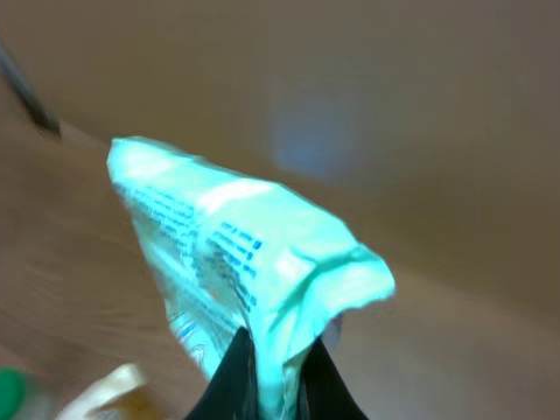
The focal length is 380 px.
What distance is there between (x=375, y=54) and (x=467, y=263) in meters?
0.32

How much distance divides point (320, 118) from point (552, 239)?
0.989 feet

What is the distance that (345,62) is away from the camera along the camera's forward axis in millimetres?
392

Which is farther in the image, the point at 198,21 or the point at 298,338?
the point at 198,21

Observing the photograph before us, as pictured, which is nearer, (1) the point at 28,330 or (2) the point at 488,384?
(2) the point at 488,384

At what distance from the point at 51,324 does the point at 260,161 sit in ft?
1.31

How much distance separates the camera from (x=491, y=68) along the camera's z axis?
0.32m

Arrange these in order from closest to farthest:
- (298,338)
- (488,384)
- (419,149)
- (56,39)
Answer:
1. (298,338)
2. (419,149)
3. (488,384)
4. (56,39)

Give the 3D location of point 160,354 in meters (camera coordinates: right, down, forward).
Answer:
(-0.167, 0.202, 0.532)

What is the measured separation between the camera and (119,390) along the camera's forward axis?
0.49 metres

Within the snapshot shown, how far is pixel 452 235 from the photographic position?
498 mm

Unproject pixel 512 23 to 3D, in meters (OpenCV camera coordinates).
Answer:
(0.182, -0.145, 0.291)

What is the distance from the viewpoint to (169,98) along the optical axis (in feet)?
1.95

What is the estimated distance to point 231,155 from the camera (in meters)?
0.62

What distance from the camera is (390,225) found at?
547 mm

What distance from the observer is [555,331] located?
51.3 centimetres

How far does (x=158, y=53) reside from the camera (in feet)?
1.74

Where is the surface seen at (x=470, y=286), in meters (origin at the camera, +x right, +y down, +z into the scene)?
(0.281, 0.112, 0.552)

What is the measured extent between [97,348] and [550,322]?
25.21 inches

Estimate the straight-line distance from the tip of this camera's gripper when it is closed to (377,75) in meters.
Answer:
0.35

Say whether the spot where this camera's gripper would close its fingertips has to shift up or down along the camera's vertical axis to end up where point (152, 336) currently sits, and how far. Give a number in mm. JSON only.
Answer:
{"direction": "down", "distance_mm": 149}

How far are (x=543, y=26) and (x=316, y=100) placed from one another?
0.23 m

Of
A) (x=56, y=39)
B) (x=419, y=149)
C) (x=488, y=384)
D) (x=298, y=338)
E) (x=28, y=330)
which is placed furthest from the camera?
(x=56, y=39)

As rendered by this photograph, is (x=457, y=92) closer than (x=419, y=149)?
Yes

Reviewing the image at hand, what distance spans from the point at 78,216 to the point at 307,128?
475 mm

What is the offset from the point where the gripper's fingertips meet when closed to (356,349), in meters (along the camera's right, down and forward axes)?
(0.104, 0.156, 0.423)

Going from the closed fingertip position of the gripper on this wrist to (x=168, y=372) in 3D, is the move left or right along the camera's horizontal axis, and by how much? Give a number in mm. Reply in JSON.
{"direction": "left", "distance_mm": 152}
